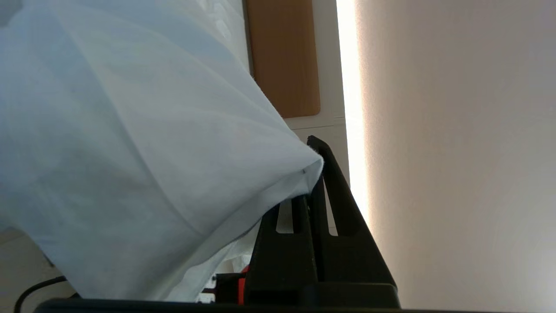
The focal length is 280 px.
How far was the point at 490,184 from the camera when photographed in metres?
1.215

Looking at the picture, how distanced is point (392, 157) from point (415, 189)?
178 millimetres

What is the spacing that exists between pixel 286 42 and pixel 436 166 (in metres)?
0.857

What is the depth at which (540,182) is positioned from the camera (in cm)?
117.0

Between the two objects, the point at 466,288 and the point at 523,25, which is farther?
the point at 466,288

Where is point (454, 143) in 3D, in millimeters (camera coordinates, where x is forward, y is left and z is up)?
(1225, -757, 72)

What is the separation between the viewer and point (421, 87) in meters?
1.225

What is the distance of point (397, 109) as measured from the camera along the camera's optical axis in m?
1.260

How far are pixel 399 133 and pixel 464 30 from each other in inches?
18.88

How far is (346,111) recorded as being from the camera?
1.302 metres

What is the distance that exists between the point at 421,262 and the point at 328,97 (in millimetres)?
884

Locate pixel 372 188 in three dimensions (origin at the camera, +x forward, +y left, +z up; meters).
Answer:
(1.328, -0.434, -0.131)

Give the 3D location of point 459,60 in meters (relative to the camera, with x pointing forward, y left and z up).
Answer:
(1.176, -0.751, 0.416)

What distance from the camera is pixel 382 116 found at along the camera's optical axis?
4.192 feet

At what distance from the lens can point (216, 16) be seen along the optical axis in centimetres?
102.7

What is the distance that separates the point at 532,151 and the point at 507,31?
49.3 cm

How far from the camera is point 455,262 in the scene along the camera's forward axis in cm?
129.5

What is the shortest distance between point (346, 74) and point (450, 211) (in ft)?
2.520

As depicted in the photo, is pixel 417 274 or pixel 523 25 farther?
pixel 417 274

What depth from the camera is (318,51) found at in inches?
49.64
